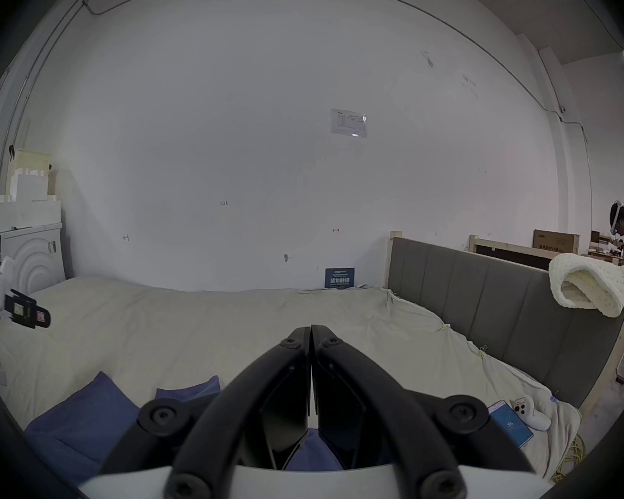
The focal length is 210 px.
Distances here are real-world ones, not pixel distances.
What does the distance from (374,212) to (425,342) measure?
2.635 feet

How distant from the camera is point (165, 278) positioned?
102.2 centimetres

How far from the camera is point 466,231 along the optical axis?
1.376 metres

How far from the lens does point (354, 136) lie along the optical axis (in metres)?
1.094

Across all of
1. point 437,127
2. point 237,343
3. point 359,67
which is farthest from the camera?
point 437,127

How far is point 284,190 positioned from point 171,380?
0.969 m

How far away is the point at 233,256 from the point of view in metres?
1.082

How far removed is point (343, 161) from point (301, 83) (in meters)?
0.552

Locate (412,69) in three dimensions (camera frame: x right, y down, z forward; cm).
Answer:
(75.5, -134.1, 106.8)

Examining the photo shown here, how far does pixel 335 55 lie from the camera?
96.8 centimetres

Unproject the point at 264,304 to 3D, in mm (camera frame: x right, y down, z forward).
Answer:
(-215, 249, 921)

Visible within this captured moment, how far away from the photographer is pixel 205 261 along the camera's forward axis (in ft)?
3.465

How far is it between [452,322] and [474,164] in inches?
56.37

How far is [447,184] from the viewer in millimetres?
1271

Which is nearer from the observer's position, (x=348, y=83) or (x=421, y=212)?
(x=348, y=83)

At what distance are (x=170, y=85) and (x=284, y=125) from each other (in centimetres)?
80.2

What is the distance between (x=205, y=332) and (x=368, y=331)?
567mm

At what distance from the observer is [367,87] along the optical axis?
104.9 cm

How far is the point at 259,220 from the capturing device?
1081 mm

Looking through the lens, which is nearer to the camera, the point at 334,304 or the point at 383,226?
the point at 334,304

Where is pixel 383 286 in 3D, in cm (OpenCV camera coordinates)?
(43.1, 22.8, 122.1)

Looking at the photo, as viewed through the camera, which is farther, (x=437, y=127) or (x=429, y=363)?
(x=437, y=127)

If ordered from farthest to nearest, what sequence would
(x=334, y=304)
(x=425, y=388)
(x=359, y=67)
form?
(x=359, y=67) → (x=334, y=304) → (x=425, y=388)
